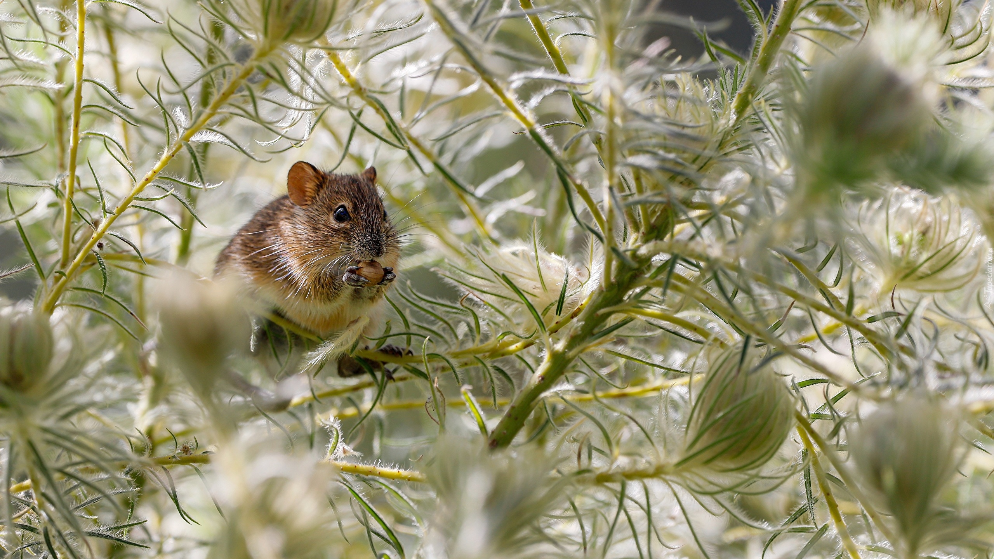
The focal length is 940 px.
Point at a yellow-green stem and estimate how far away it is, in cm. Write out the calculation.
Pixel: (151, 177)
Edge pixels: (42, 306), (261, 52)
Size in pixels = sqrt((261 - 42)^2 + (306 - 52)^2) = 335 px
Actual size: about 12.5 cm
Depth = focal length * actual size / size in pixels = 940 * 12.5 / 335 = 35.1 cm
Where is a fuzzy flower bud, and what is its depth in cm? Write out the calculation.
Pixel: (870, 105)
Edge pixels: (810, 190), (932, 21)
Size in pixels = sqrt((932 - 810)^2 + (190 - 21)^2) = 208 px
Actual size: about 5.8 cm
Depth = focal length * actual size / size in pixels = 940 * 5.8 / 208 = 26.2 cm
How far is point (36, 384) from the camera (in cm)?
28.1
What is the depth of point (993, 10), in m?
0.396
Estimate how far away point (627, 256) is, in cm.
33.4
